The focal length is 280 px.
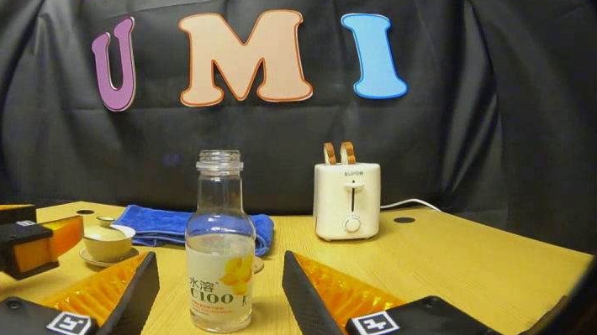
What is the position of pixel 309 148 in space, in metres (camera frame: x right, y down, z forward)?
(0.029, -0.058, 0.726)

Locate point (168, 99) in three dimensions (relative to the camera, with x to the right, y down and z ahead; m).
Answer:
(-0.375, -0.226, 0.691)

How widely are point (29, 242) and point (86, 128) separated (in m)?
0.742

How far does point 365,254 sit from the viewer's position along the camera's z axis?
17.29 inches

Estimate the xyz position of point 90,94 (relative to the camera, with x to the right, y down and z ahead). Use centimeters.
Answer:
(-68.7, -27.3, 66.5)

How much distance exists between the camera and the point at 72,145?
684 mm

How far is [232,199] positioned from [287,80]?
57.0 cm

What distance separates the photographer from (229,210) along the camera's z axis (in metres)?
0.205

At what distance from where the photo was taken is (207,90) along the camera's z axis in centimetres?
68.5

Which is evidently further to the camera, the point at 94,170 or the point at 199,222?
the point at 94,170

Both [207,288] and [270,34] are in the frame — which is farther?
[270,34]

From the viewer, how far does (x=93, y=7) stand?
0.646 meters

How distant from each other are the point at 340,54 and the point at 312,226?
20.99 inches

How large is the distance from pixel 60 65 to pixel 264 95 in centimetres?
83.3

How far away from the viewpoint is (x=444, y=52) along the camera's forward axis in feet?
2.320

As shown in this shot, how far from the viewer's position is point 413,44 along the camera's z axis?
0.707 m

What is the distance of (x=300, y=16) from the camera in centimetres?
68.2

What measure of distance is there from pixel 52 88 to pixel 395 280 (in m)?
1.202

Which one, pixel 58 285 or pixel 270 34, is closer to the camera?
pixel 58 285

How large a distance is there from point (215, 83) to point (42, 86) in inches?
29.29

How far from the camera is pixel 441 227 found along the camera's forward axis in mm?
546
